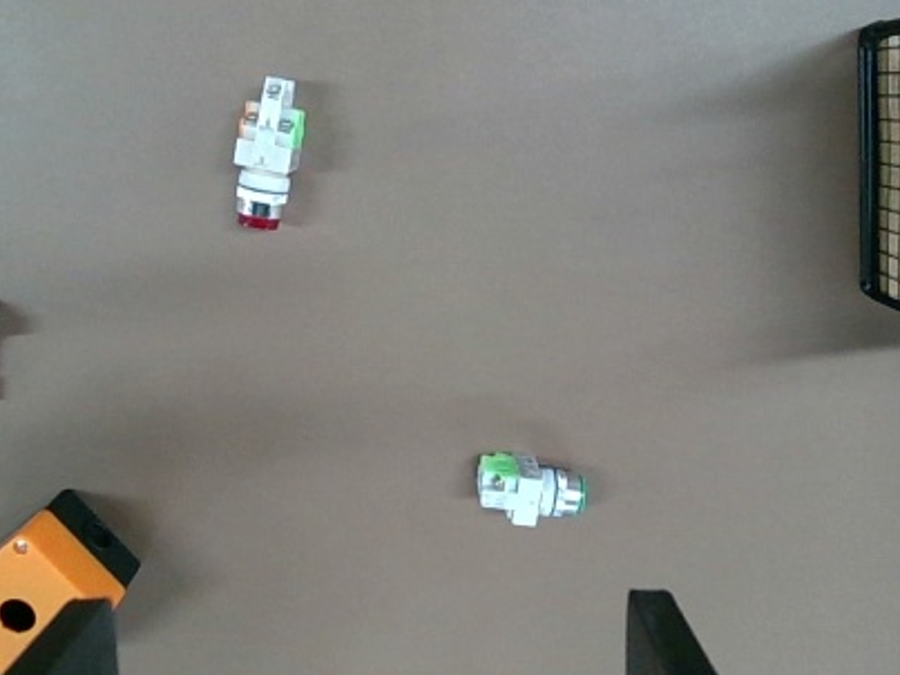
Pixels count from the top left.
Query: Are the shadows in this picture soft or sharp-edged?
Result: They are mostly soft, with blurry edges.
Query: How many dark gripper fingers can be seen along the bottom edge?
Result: Two gripper fingers.
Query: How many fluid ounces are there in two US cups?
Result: Two US cups are 16 US fluid ounces.
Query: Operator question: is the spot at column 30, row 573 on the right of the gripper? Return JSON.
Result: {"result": false}
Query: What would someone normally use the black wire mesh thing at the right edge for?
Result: It looks like a mesh basket or tray, which is normally used for holding or sorting small items.
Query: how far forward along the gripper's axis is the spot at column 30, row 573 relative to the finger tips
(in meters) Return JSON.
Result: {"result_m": 0.314}
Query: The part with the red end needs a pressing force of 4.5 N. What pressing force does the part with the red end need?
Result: 4.5 N
